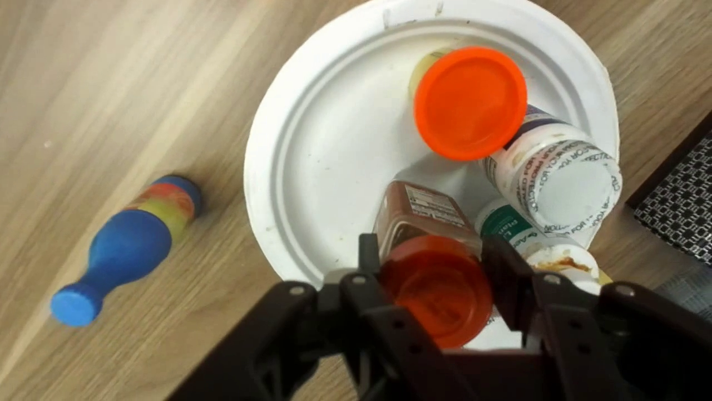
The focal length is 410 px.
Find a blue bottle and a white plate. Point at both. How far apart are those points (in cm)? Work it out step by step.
Blue bottle: pixel (134, 240), depth ~ 19.0 cm
White plate: pixel (335, 138), depth ~ 24.3 cm
Gap across the image ~ 10.6 cm
Depth gap = 24.3 - 19.0 = 5.3 cm
Total distance = sqrt(gap across the image**2 + depth gap**2) = sqrt(10.6**2 + 5.3**2) = 11.9 cm
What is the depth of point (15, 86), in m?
0.227
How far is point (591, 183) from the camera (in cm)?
17.0
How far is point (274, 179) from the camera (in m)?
0.241
